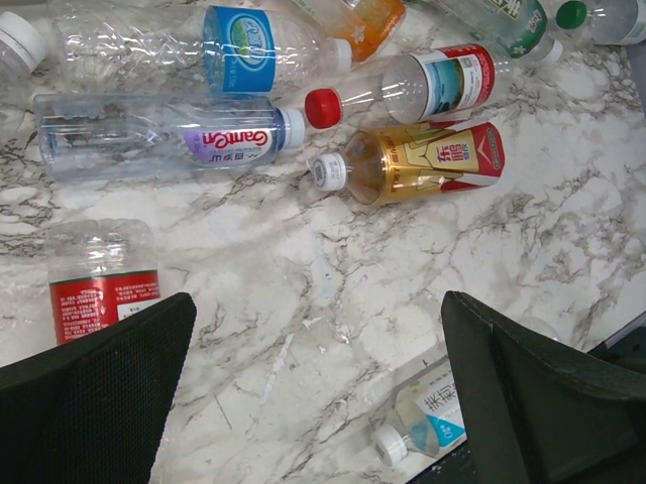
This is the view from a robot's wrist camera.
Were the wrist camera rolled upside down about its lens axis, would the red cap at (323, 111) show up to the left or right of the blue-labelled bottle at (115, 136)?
Left.
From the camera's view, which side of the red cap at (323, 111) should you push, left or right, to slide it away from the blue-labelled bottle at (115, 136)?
Left.
